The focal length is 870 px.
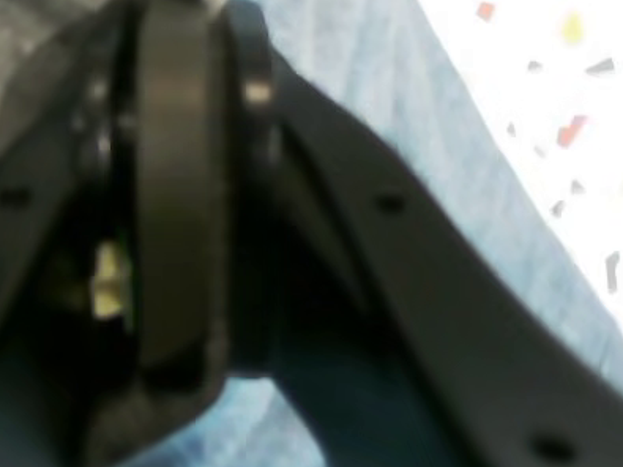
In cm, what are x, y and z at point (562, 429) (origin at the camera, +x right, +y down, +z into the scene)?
(1.7, 1.3, 6.4)

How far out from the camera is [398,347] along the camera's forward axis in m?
0.07

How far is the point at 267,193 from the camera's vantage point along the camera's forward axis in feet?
0.31

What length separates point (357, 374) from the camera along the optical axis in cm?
8.0

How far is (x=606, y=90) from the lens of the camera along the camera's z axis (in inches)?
11.78

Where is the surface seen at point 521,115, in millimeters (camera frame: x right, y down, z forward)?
(63, -37, 274)

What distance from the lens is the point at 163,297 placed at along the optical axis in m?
0.10

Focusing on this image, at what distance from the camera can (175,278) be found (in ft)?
0.31

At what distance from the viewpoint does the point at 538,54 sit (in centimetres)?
27.3

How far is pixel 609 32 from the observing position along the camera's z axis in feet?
0.97

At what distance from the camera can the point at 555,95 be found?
28.3 cm
